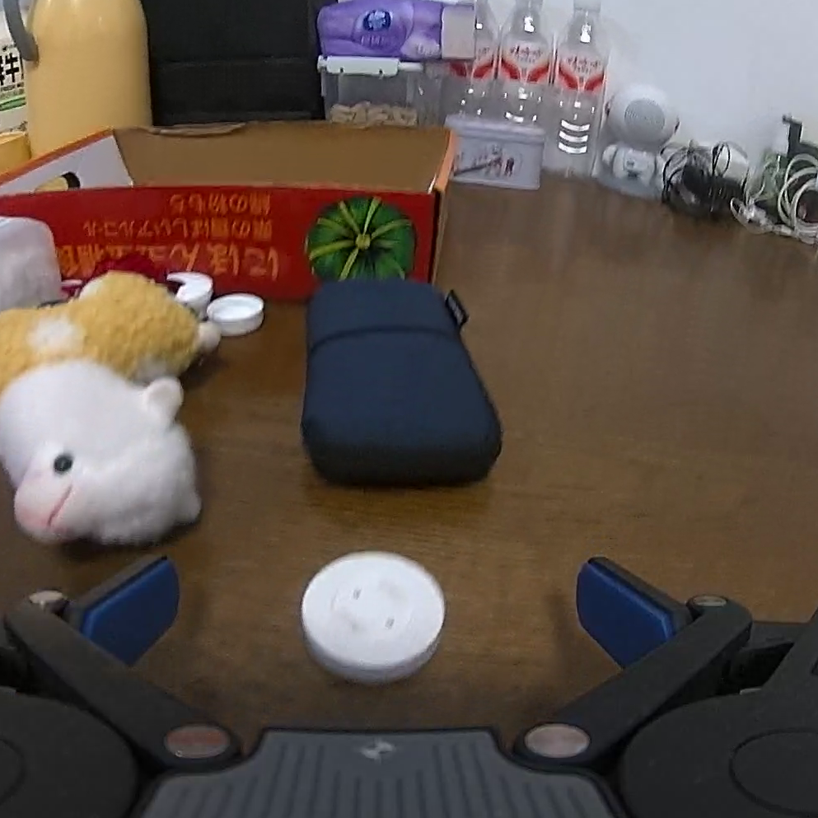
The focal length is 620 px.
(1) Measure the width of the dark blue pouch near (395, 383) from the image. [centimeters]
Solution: It's about 6.9 centimeters across.
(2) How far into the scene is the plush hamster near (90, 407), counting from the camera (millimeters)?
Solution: Roughly 179 millimeters.
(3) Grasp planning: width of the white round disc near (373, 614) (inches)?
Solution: Approximately 1.6 inches.
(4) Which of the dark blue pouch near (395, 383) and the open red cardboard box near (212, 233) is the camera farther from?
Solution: The open red cardboard box is the more distant one.
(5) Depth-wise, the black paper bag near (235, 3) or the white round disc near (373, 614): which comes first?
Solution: Closer: the white round disc
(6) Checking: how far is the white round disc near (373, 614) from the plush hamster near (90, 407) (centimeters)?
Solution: Around 10.8 centimeters, point to point.
